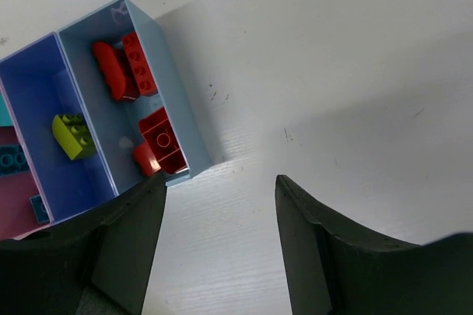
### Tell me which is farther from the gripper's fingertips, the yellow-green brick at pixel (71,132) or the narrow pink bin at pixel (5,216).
narrow pink bin

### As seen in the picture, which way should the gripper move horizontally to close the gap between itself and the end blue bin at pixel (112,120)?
left

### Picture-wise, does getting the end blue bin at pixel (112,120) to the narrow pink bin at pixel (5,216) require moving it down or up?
down

